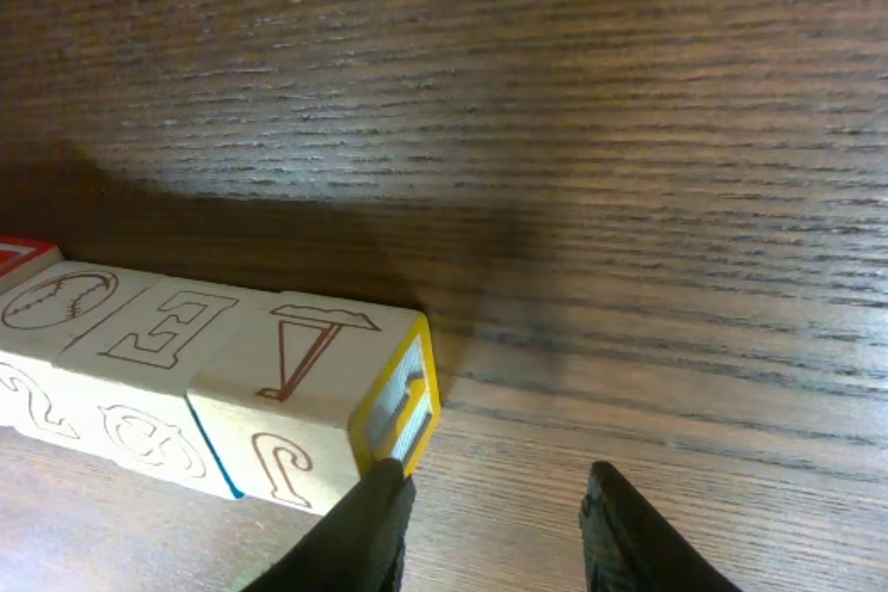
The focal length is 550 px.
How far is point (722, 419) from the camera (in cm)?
9.9
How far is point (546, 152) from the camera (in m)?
0.081
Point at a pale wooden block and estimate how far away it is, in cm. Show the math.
Location: (313, 395)
Edge pixels: (215, 446), (429, 342)
Apparent size = sqrt((429 - 215)**2 + (446 - 342)**2) = 238 px
Real size ~ 4.2 cm
Distance from the camera = focal length * real size / apparent size = 550 * 4.2 / 238 = 9.7 cm
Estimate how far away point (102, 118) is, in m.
0.103
